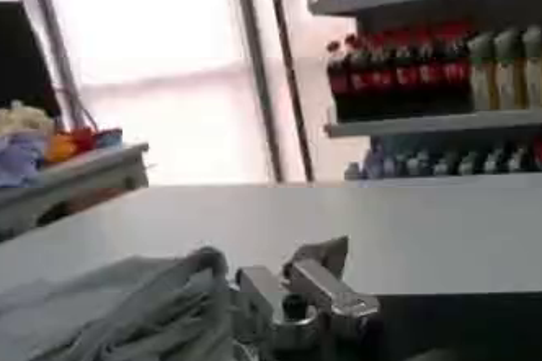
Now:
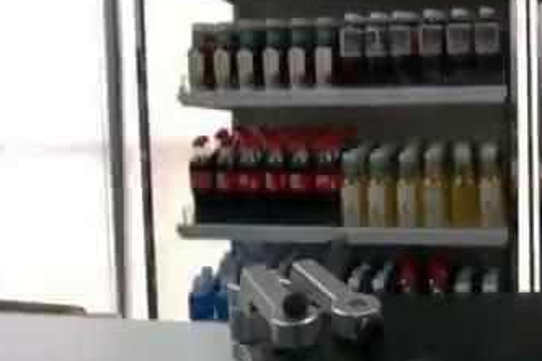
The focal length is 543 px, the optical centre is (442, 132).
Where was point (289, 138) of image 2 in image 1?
[414, 33]
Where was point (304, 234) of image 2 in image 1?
[438, 123]
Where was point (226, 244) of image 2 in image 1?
[366, 141]
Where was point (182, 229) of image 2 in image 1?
[327, 129]
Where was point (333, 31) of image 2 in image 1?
out of view
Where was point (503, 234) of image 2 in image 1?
out of view
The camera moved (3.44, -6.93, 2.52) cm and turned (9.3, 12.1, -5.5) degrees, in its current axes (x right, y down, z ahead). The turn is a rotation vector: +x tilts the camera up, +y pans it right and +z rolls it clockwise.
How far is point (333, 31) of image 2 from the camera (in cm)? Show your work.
Match in image 1: out of view, so can't triangulate
Depth ≈ 145.1 cm
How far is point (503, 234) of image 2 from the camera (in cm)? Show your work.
Match in image 1: out of view, so can't triangulate
Depth ≈ 134.2 cm
